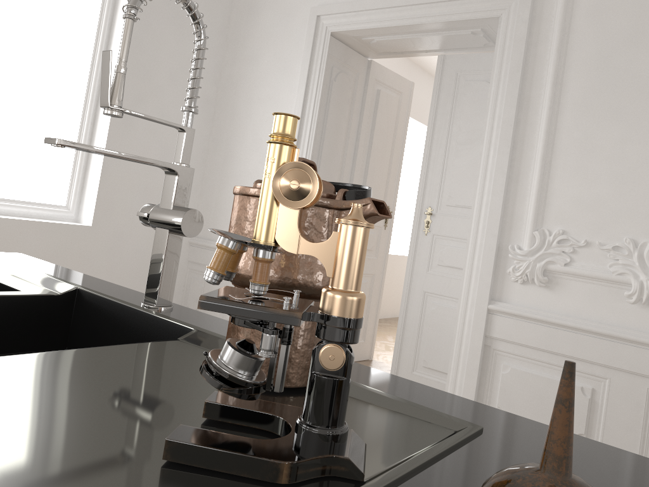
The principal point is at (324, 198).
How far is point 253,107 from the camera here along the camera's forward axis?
427cm

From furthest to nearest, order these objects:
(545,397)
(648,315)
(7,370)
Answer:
(545,397) > (648,315) > (7,370)

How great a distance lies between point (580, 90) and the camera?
2916 mm

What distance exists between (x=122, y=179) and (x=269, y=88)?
125 cm

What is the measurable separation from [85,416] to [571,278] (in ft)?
9.00

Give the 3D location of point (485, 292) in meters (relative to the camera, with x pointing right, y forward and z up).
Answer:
(0.87, 3.02, -0.51)

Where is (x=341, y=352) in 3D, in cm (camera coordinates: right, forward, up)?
(1, 47, -13)

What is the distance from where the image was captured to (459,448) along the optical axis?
560 millimetres

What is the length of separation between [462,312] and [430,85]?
495cm

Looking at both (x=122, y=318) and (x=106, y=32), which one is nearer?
(x=122, y=318)

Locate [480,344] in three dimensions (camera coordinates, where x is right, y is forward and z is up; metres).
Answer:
(0.83, 3.00, -0.78)

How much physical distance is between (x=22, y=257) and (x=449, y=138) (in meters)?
3.06

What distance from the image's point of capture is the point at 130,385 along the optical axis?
0.60 meters

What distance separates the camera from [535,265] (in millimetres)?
2900

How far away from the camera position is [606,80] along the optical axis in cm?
285

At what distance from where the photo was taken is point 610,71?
2.84m

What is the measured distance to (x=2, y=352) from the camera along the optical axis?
982 mm

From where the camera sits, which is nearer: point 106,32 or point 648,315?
point 648,315

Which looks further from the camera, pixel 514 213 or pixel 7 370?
pixel 514 213

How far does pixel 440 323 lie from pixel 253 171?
5.65ft

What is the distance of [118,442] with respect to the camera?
0.46 meters

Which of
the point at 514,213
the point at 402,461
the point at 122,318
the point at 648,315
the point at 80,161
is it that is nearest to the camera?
the point at 402,461

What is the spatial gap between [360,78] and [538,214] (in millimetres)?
1927
